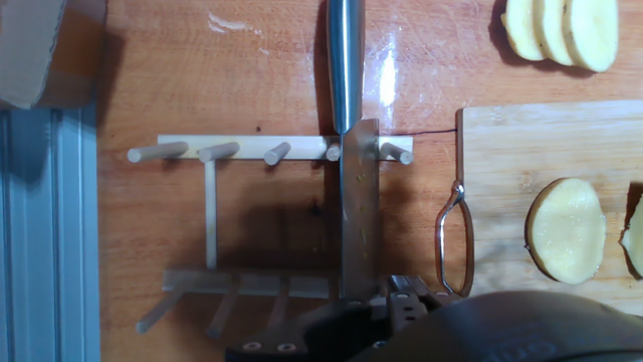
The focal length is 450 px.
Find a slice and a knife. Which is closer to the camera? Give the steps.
Slice: pixel (566, 230), depth ≈ 37.3 cm
Knife: pixel (359, 210), depth ≈ 32.8 cm
Depths: 32.8 < 37.3
Closer to the camera: knife
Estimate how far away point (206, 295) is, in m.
0.41
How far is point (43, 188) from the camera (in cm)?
40.0
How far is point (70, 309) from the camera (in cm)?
41.2
